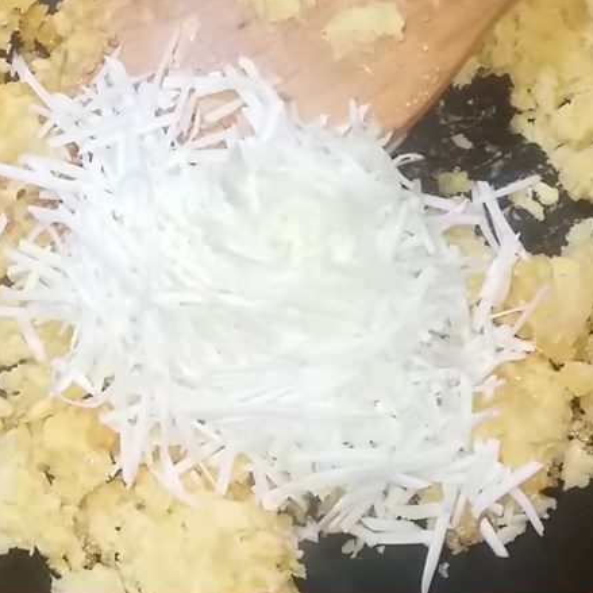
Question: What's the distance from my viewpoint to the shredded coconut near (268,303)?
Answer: ~33.2 centimeters.

